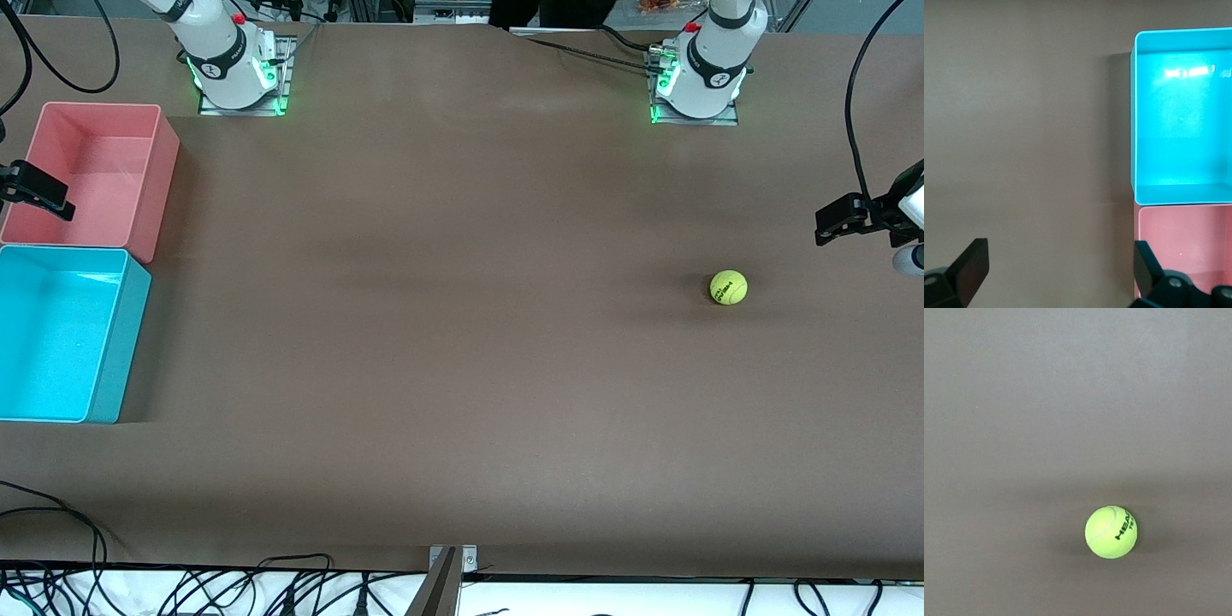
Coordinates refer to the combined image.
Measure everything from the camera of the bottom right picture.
The tennis ball seen at (x=1111, y=533) is roughly 6 centimetres across.
The distance from the camera to the tennis ball seen at (x=1111, y=533) is 48 centimetres.
